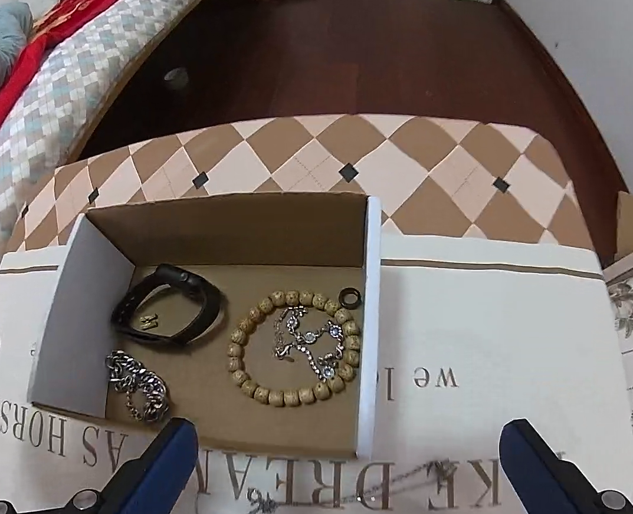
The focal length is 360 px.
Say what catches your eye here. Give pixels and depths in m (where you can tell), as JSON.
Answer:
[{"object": "thin silver necklace", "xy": [268, 506]}, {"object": "small dark ring", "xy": [350, 298]}, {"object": "white printed cloth", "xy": [468, 341], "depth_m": 0.200}, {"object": "silver crystal chain", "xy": [309, 341]}, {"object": "cardboard box", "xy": [209, 235], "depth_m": 0.212}, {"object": "black watch band", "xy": [167, 309]}]

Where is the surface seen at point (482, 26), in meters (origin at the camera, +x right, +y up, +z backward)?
(0.705, 1.094, -1.294)

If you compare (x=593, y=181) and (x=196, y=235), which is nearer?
(x=196, y=235)

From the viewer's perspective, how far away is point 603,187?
79.8cm

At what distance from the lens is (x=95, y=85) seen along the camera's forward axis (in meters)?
0.496

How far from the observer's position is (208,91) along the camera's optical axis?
1122 mm

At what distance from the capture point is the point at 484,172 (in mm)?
264

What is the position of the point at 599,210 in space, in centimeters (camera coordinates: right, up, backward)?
(75.7, 16.3, -76.7)

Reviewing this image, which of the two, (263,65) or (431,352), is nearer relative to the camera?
(431,352)

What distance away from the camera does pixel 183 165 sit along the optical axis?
0.297 meters

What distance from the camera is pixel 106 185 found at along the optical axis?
0.995ft

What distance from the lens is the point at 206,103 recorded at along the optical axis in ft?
3.561

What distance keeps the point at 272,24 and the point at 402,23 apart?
546 millimetres

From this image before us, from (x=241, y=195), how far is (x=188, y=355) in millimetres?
105

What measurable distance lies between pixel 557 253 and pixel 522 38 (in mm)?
1620

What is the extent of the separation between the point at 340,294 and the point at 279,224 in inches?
2.24

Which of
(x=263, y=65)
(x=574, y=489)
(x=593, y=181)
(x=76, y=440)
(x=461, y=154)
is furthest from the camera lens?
(x=263, y=65)

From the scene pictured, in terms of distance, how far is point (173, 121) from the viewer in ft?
3.479
